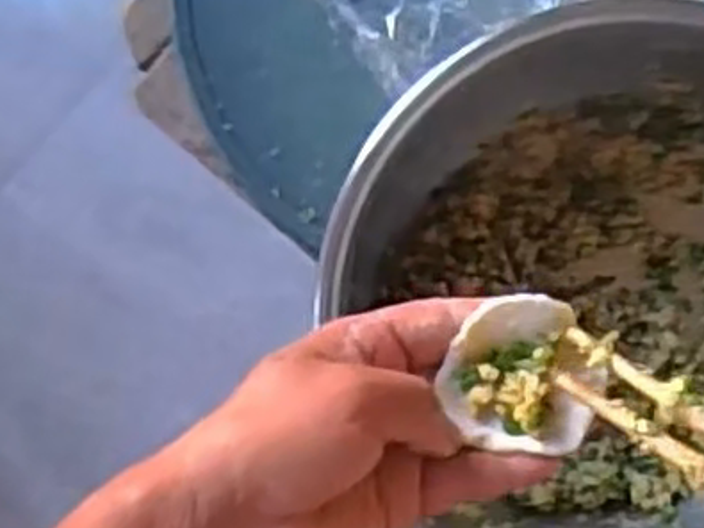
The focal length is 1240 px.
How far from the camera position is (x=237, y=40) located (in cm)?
64.7

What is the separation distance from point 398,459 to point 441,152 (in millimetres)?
216

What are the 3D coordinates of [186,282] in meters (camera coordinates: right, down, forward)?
(-0.174, 0.021, 1.321)

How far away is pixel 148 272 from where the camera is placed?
4.263ft

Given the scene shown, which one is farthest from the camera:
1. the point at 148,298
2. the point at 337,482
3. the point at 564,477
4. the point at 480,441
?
the point at 148,298

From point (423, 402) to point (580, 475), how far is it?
0.763ft

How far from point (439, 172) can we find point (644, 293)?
0.401ft

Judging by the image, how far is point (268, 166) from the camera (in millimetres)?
642

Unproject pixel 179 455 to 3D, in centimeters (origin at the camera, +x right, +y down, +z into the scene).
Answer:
(-5.3, 5.9, 38.2)

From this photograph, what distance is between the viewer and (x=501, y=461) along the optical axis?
1.396 ft

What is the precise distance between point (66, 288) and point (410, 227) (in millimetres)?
723

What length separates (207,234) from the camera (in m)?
1.332

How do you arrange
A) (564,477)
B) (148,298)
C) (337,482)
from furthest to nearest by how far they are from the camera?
(148,298), (564,477), (337,482)

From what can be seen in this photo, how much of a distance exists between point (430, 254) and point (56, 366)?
0.735 m

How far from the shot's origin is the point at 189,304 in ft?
4.338

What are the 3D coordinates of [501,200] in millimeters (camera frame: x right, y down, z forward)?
(75, -32, 621)

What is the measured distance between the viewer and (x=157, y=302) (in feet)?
4.278

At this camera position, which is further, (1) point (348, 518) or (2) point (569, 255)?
(2) point (569, 255)

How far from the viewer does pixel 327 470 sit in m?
0.384

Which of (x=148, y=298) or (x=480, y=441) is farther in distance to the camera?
(x=148, y=298)

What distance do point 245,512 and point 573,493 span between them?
27.5 cm

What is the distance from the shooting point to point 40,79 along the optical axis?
127.9cm

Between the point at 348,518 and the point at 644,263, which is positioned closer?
the point at 348,518
